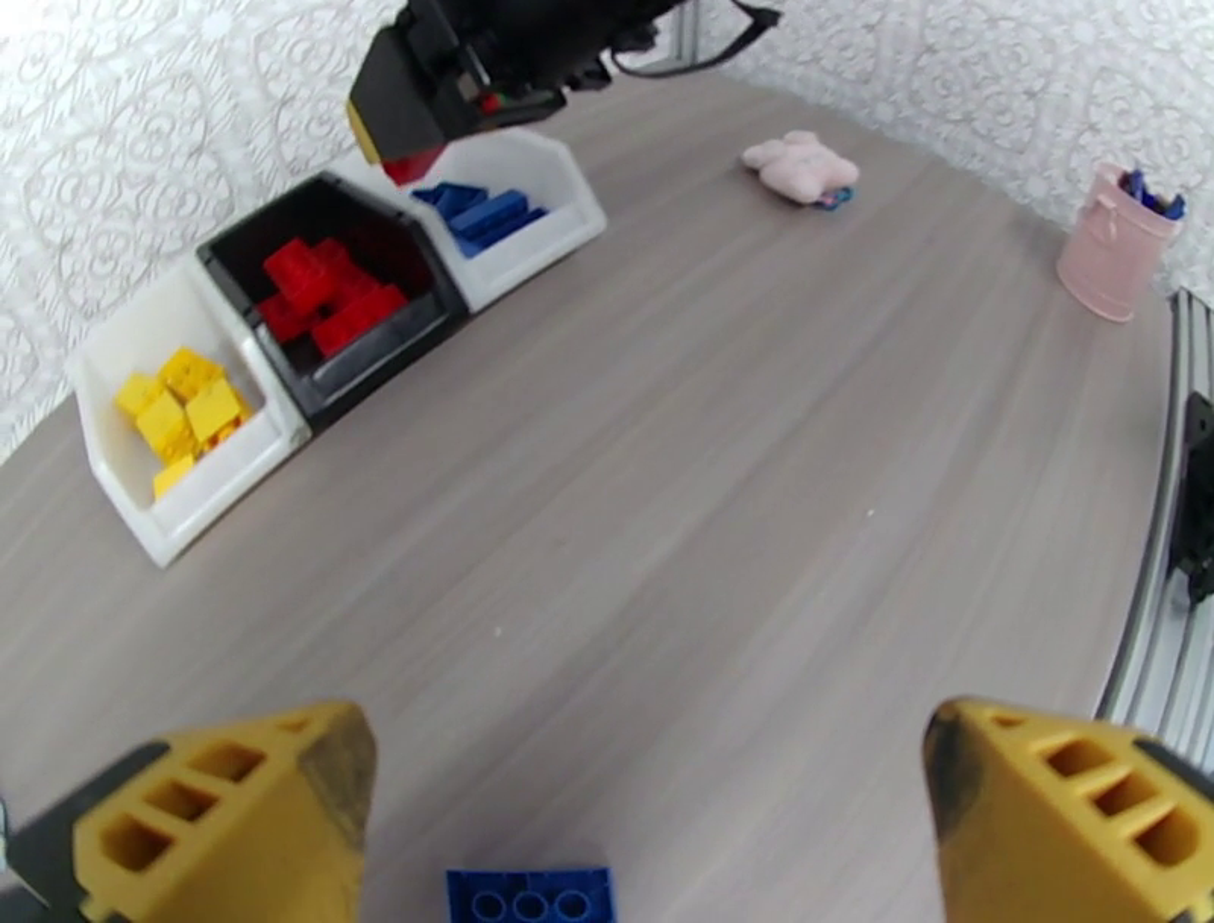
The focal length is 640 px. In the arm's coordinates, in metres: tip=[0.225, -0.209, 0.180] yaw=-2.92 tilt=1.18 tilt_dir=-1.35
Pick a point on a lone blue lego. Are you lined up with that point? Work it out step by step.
Lone blue lego: pixel (530, 893)
Going straight down, the gripper lands at: (636, 832)
Error right in the picture ≈ -0.042 m
Error up in the picture ≈ -0.030 m
Picture right, in the arm's axes = (cos(yaw), sin(yaw)) = (cos(-2.92), sin(-2.92)) = (-0.976, -0.220)
Picture up, in the arm's axes = (-sin(yaw), cos(yaw)) = (0.220, -0.976)
Move = error right × picture right + error up × picture up = -0.042 × (-0.976, -0.220) + (-0.030) × (0.220, -0.976) = (0.034, 0.039) m
Target = tip + move = (0.225, -0.209) + (0.034, 0.039) = (0.259, -0.170) m
Distance to move = √(0.034² + 0.039²) = 0.052 m
Lined up (within 0.02 m)? 0.052 ≥ 0.02, so no
